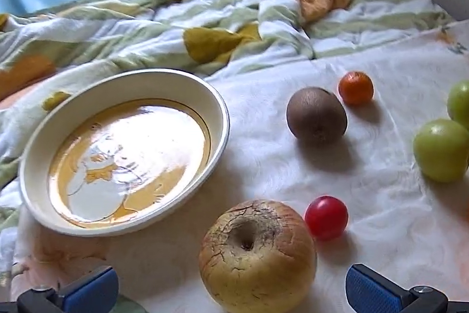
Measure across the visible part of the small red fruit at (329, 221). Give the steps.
Physical size ~ 3.2 cm
Endpoints: (317, 197), (337, 238)
Size in the image = sqrt((337 - 317)**2 + (238 - 197)**2) = 46 px
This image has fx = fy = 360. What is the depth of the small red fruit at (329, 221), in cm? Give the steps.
Depth = focal length * physical size / size in the image = 360 * 3.2 / 46 = 25.0 cm
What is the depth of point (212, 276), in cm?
19.2
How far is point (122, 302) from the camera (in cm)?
23.5
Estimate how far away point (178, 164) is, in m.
0.30
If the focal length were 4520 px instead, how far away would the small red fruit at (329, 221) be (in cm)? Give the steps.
Depth = focal length * physical size / size in the image = 4520 * 3.2 / 46 = 314.4 cm
